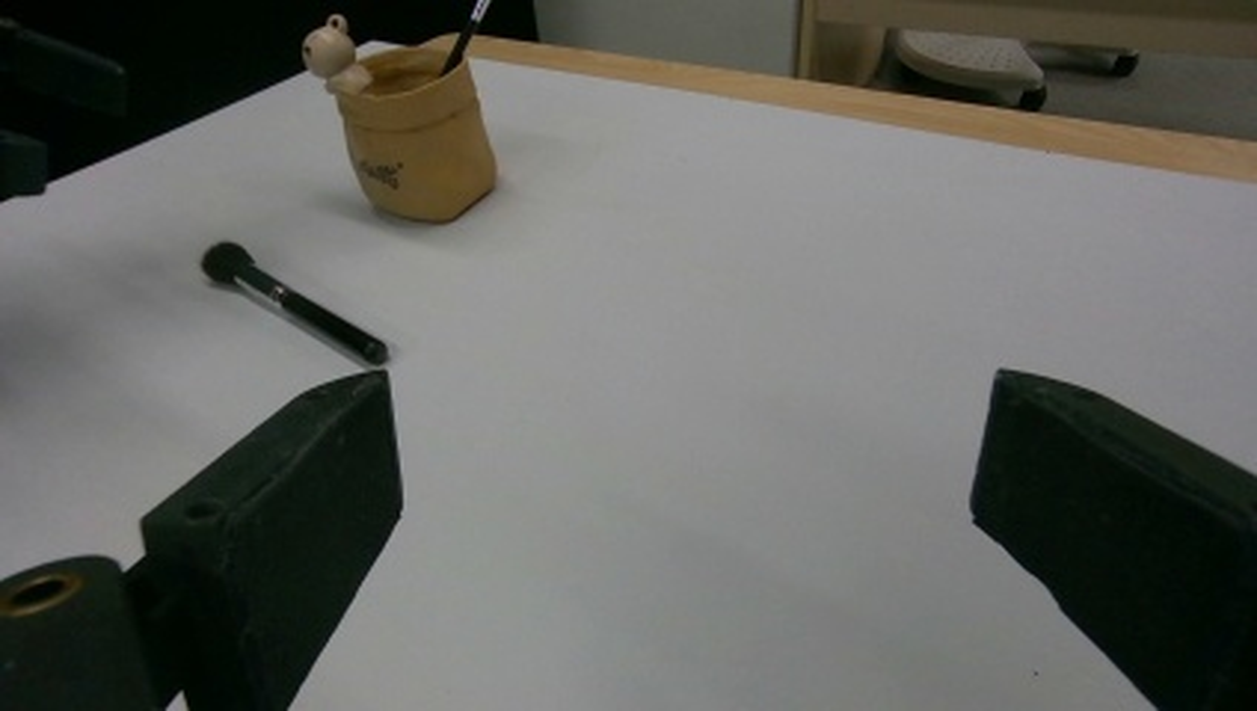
What's the minimum gripper opening that fits around the pot at <413, 134>? (in m) Round it. Number only.

0.08

Checking: how far is the pot at <413, 134> from my camera right now? (in m) Round it. Number only.

0.34

